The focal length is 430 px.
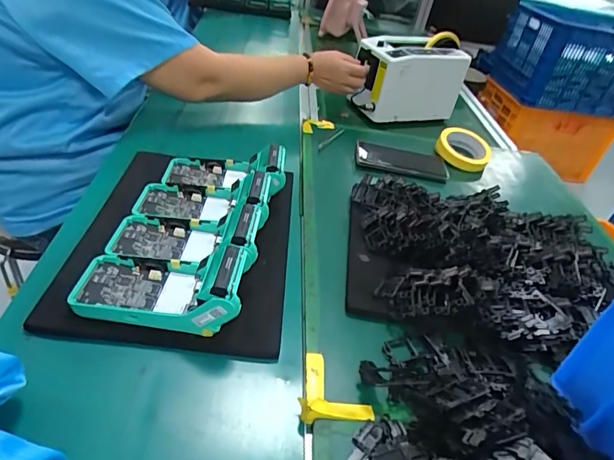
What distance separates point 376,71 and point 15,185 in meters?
0.70

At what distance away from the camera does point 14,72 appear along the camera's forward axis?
647 mm

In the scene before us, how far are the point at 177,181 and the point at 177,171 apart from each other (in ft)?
0.08

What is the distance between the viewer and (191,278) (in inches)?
18.56

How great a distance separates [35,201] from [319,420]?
25.86 inches

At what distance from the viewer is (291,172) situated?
716mm

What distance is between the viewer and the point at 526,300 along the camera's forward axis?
0.51 meters

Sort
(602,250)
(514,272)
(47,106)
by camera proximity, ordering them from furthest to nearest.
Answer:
(47,106) > (602,250) > (514,272)

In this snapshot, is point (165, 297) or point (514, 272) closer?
point (165, 297)

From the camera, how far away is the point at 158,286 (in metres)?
0.45

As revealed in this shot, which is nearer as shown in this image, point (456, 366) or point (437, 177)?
point (456, 366)

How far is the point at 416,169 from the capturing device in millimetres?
751

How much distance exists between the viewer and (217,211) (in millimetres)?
593

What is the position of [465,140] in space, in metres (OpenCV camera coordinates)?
(0.318, -0.180, 0.861)

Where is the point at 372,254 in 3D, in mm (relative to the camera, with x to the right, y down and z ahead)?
(83, 32, 548)

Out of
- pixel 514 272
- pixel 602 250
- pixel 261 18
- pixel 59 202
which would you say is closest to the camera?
pixel 514 272

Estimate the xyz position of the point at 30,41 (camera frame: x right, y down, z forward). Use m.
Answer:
(-0.385, -0.263, 0.598)

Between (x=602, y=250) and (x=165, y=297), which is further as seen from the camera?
(x=602, y=250)

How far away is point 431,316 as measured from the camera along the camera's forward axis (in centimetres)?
46.0

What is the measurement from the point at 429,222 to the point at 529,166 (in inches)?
19.63

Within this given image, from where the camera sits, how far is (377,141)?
0.80 m

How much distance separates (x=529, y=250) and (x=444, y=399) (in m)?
0.29

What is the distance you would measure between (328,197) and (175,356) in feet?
1.29
